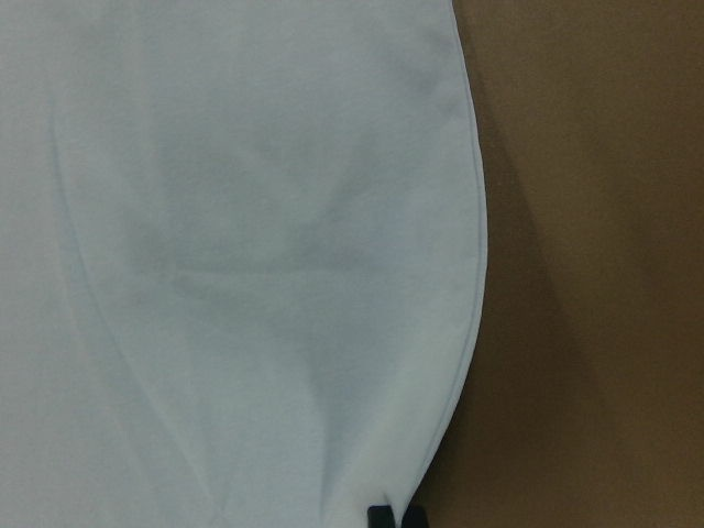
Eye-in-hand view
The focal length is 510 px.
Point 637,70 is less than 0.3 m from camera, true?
yes
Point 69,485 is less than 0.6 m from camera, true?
yes
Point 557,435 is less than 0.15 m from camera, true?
no
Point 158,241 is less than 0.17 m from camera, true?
no
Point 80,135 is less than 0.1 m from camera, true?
no
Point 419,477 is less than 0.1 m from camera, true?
no
